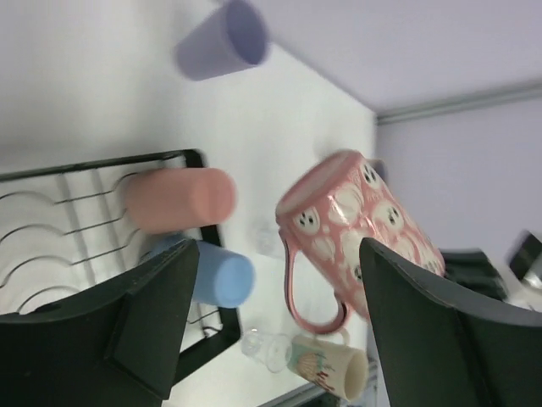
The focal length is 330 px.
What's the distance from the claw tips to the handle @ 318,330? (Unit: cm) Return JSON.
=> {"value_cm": 16.1}
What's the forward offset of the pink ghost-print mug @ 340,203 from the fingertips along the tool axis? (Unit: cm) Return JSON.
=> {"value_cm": 6.6}
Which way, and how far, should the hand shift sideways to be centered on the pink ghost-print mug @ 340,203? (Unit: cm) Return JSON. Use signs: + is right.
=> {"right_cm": 4.3}
